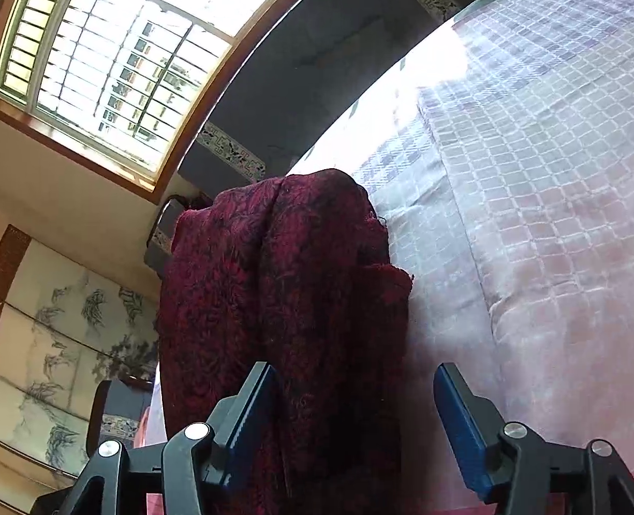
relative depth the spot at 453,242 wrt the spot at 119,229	-1.569 m
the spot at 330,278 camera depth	0.133 m
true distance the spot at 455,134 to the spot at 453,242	0.088 m
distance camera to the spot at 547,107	0.147 m
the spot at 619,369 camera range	0.066 m
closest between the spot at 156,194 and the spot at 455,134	the spot at 455,134
